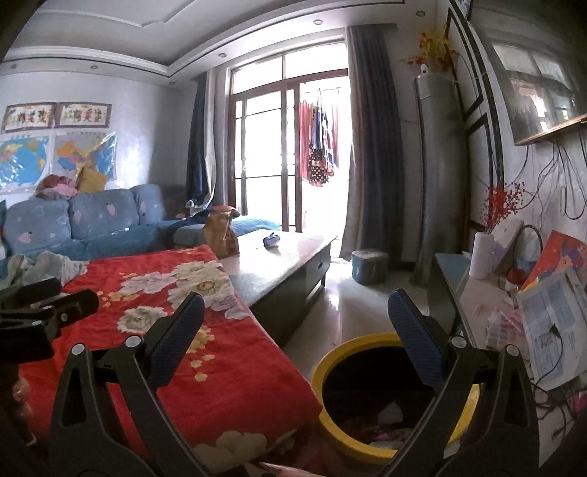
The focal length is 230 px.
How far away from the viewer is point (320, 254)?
1463 millimetres

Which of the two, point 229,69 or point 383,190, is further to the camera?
point 229,69

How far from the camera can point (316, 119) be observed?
8.969 ft

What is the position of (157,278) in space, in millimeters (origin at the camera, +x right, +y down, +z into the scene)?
(-354, 116, 505)

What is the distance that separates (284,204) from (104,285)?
92.77 inches

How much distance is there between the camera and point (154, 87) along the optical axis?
2.519 meters

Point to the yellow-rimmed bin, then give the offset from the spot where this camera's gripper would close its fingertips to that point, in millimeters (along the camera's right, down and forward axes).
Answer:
[371,400], offset (166, 321, 238)

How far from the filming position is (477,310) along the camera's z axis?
0.507 m

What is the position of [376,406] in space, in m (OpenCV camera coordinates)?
(0.183, 0.382, 0.366)

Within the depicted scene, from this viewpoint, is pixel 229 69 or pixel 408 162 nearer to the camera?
pixel 408 162

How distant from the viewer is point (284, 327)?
1.027m

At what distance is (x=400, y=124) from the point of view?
1.755m

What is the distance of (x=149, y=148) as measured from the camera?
9.000 ft

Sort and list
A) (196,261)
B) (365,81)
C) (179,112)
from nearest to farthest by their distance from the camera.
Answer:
(196,261) → (365,81) → (179,112)

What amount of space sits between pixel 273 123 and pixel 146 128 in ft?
6.505

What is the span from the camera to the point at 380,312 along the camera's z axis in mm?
1370

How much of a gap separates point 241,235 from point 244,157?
154.0cm

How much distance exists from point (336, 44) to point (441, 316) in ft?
9.542
